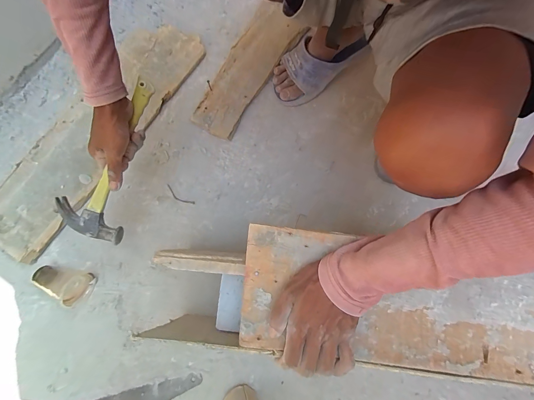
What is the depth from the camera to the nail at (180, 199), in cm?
55.9
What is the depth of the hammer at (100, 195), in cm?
42.6
